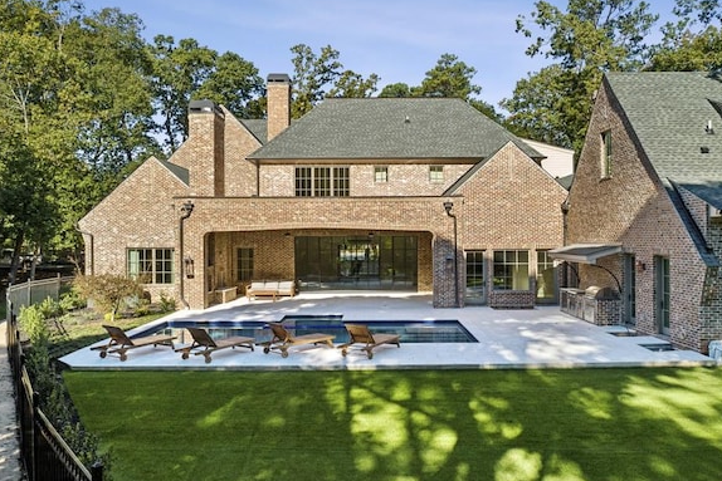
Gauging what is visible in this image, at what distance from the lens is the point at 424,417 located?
7.97 meters

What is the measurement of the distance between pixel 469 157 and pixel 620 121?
27.9 ft

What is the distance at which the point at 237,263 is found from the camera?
80.1 ft

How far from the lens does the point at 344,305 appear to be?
20299 millimetres

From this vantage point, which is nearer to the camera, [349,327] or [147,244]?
[349,327]

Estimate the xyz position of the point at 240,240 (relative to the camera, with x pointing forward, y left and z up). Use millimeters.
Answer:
(24305, 5682, 3)

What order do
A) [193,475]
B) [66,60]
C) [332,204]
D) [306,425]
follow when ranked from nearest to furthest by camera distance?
[193,475] < [306,425] < [332,204] < [66,60]

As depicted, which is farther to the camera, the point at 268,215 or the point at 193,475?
the point at 268,215

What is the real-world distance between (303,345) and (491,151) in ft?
49.3

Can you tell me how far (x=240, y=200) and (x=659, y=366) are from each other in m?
14.7

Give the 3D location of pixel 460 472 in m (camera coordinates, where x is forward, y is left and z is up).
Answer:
(6.14, -1.21, -2.81)

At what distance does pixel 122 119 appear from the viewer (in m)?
37.6

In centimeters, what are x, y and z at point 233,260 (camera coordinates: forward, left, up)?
(2406, 597, -94)

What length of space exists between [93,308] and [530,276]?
1663 centimetres

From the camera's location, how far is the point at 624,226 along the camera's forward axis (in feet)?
50.1

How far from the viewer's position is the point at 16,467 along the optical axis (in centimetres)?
558

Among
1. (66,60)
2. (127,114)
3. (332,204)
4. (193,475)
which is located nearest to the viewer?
(193,475)

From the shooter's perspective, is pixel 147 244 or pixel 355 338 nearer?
pixel 355 338

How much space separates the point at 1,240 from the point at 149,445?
24.0 m

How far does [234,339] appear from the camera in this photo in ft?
40.6

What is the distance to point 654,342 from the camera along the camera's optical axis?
42.2 feet

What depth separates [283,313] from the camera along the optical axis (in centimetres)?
1847

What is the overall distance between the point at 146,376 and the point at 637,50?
43.4m
